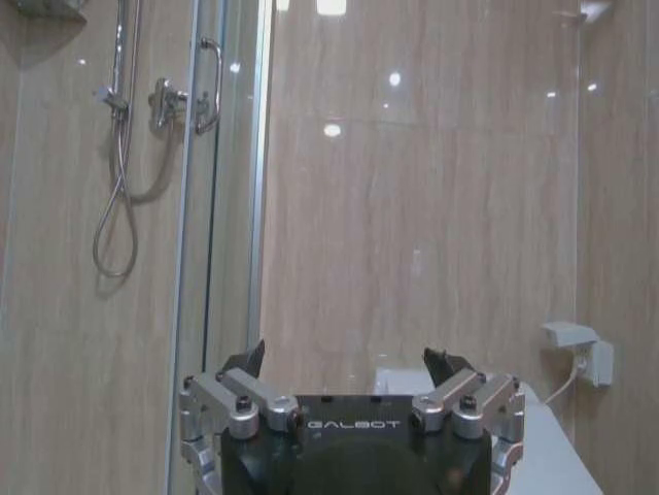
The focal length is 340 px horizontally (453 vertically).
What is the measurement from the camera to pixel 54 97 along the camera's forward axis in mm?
1164

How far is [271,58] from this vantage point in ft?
3.804

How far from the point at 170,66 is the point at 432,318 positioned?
1.107 metres

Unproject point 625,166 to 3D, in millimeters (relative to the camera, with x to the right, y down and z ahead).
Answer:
(875, -199, 976)

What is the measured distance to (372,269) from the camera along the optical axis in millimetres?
1124

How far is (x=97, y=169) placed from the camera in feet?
3.746

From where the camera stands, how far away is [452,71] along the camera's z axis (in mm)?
1169

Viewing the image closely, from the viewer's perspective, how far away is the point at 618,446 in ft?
3.197

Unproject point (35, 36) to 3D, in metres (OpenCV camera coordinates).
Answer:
(-1.027, -0.579, 1.185)

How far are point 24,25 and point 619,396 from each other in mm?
2125

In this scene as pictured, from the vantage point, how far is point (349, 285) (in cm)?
111.9

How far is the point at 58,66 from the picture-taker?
117.4 cm

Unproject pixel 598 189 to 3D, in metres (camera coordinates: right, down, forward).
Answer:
(0.872, -0.163, 1.070)

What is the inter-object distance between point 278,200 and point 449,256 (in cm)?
59.4

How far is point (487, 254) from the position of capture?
44.09 inches

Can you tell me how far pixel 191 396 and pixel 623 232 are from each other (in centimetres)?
124.2

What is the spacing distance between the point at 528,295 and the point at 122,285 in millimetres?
1343

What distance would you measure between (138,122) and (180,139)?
6.38 inches
